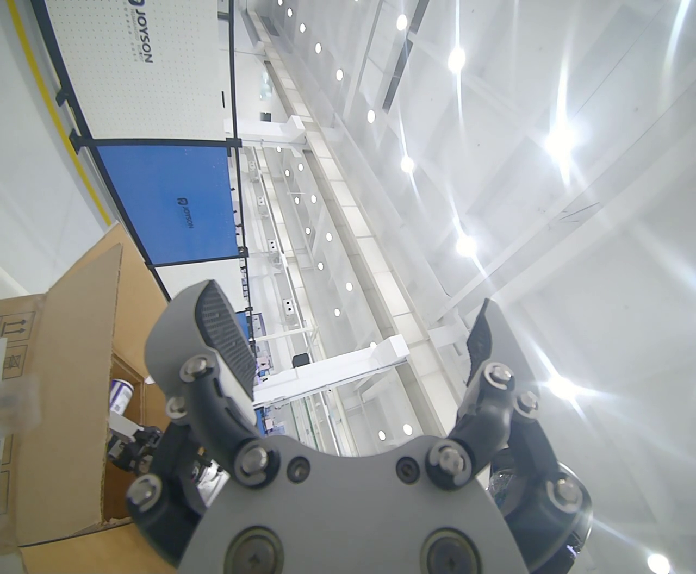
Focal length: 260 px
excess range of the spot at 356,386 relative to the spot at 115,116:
8.40m
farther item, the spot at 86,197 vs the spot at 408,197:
The spot at 408,197
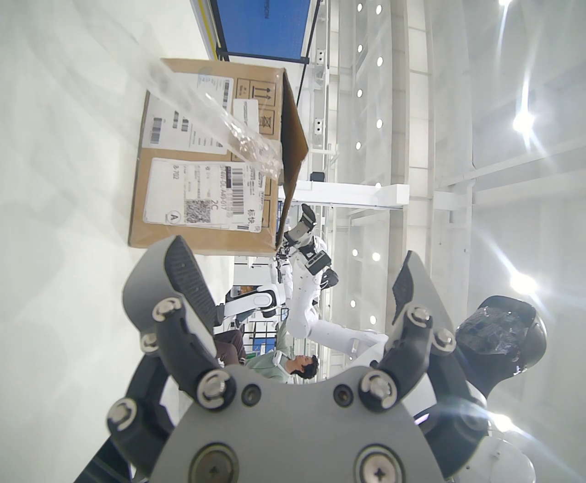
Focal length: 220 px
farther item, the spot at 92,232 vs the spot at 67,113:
The spot at 92,232
